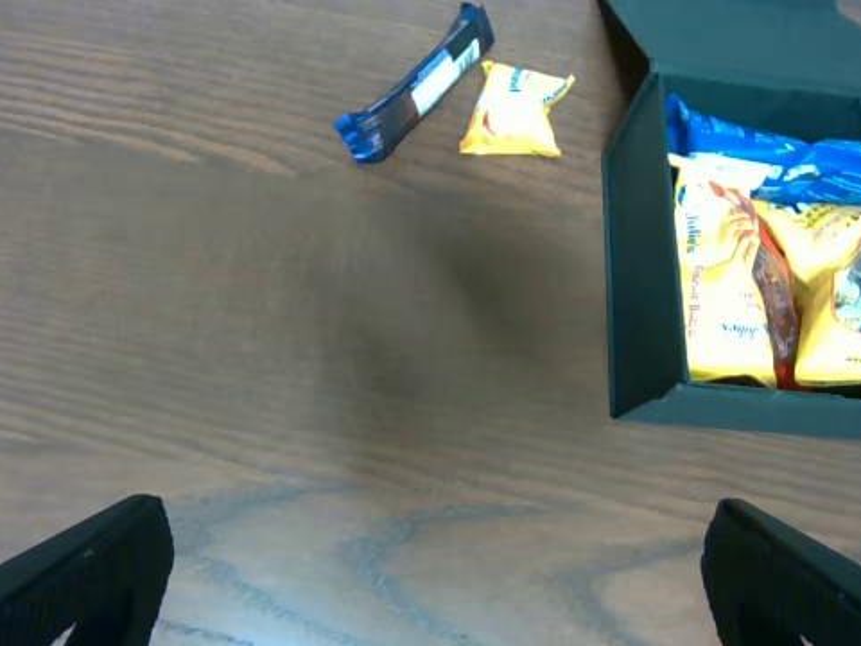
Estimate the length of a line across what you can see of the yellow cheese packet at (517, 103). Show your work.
Real span: about 5.4 cm
Opposite edges: (509, 153), (524, 70)
Span in the image = sqrt((524 - 509)^2 + (153 - 70)^2) = 84 px
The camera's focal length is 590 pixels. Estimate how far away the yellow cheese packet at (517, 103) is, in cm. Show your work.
Depth = focal length * real span / span in the image = 590 * 5.4 / 84 = 37.9 cm
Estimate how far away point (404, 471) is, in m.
0.311
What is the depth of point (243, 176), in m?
0.364
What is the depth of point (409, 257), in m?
0.354
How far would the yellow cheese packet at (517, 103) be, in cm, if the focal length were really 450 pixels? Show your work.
Depth = focal length * real span / span in the image = 450 * 5.4 / 84 = 28.9 cm
